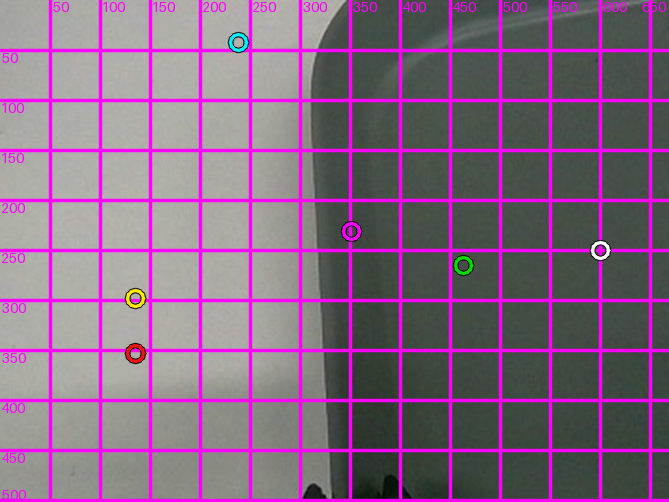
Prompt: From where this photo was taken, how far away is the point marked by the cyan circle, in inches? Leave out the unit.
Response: 7.1

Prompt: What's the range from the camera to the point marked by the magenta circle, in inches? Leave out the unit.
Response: 5.1

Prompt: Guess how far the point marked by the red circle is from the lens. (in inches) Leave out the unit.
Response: 5.5

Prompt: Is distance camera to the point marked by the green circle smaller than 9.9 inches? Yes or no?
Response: Yes

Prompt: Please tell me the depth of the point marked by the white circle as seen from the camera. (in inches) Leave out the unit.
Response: 5.0

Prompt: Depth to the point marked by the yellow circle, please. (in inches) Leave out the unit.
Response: 5.7

